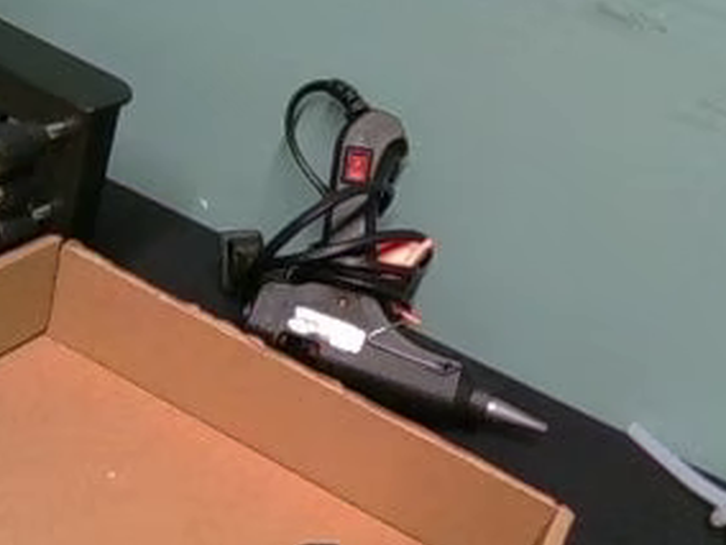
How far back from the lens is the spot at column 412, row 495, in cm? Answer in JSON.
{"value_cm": 33.4}
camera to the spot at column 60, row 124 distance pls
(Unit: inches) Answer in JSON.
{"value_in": 13.7}
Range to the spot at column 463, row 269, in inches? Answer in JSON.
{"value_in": 17.0}
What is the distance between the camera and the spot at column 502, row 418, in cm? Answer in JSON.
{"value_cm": 39.1}
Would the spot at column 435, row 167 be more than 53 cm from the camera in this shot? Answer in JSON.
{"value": false}
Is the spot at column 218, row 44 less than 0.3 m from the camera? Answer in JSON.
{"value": false}
